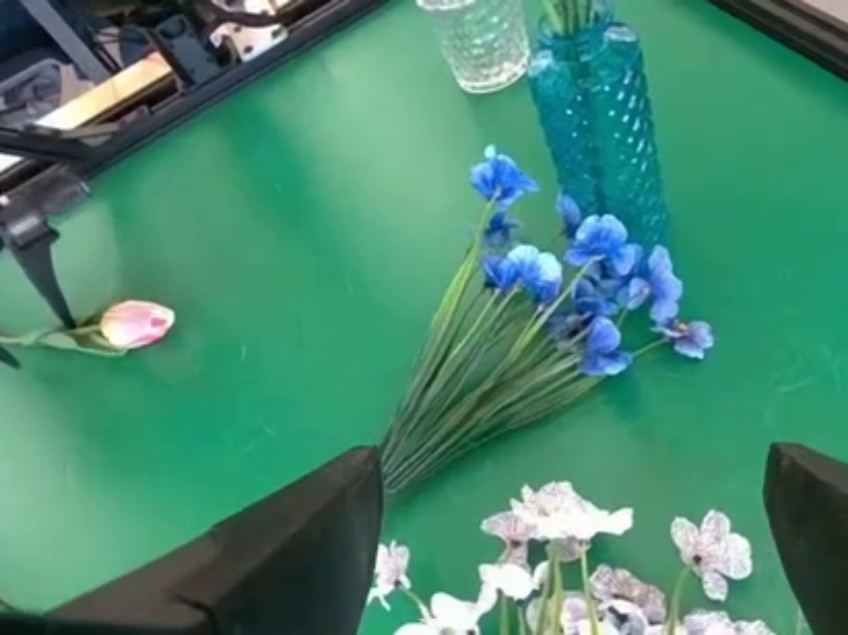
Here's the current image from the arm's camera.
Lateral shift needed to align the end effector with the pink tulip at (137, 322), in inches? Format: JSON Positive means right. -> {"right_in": -10.6}
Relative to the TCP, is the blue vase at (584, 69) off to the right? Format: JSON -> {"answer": true}
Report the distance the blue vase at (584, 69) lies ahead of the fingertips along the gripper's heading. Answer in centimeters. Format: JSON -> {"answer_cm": 22.6}
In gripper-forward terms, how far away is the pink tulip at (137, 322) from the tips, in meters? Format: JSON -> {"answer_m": 0.350}
